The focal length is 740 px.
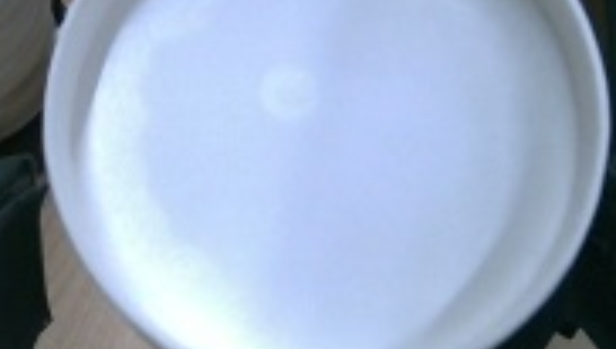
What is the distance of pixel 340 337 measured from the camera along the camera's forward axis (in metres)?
0.094

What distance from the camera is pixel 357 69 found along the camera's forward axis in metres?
0.101

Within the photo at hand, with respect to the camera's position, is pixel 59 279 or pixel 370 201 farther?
pixel 59 279

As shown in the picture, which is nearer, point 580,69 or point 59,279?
point 580,69

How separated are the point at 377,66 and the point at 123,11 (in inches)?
1.39

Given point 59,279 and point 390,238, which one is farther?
point 59,279

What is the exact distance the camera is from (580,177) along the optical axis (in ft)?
0.263

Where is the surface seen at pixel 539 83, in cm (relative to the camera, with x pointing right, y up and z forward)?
(2.5, 1.0, 8.3)

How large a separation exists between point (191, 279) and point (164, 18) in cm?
3.4

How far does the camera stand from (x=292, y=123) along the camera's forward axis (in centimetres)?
10.0

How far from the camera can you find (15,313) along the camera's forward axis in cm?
8.3

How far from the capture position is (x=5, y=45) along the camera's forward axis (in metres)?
0.199

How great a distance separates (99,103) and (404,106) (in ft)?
0.131

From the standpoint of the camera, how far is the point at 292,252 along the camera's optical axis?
9.7cm

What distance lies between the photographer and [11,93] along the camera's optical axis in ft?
0.697

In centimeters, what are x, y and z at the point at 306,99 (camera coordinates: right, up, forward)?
(-0.1, 1.0, 10.1)

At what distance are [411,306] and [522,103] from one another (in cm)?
2.8

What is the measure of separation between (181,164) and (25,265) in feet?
0.080

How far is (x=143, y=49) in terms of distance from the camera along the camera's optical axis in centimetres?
9.0

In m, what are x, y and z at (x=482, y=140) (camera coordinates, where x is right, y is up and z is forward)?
(0.019, 0.004, 0.083)
